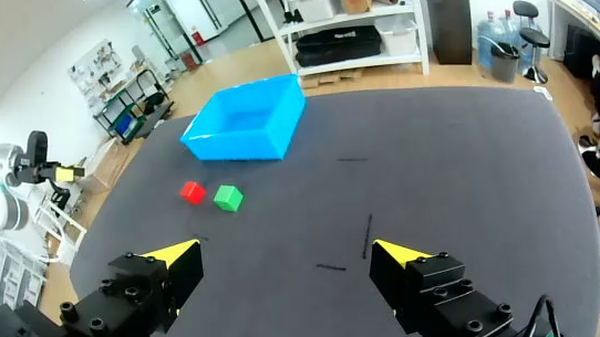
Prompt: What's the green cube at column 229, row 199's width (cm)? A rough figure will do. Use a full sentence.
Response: To grasp the green cube at column 229, row 199, the gripper must open about 4 centimetres.

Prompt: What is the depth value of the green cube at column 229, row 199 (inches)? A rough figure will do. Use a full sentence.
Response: The green cube at column 229, row 199 is at a depth of 14 inches.

